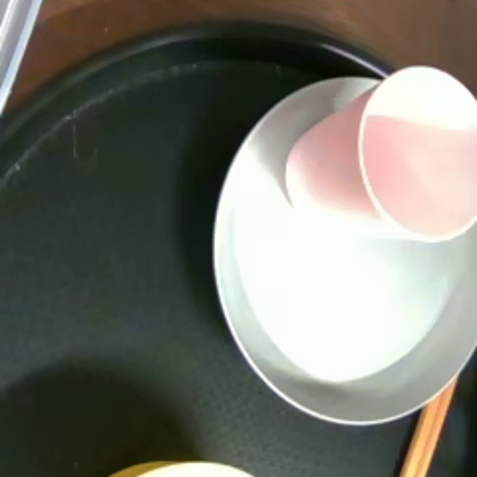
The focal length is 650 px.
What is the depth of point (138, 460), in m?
0.31
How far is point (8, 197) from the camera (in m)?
0.29
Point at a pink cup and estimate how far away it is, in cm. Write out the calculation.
Position in the image: (390, 165)
Opposite edges: (383, 236), (402, 70)
Size in pixels = sqrt((402 - 383)^2 + (236 - 70)^2) = 167 px
Real size: about 7.2 cm
Depth = focal length * real size / size in pixels = 650 * 7.2 / 167 = 28.0 cm
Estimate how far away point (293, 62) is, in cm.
35.4
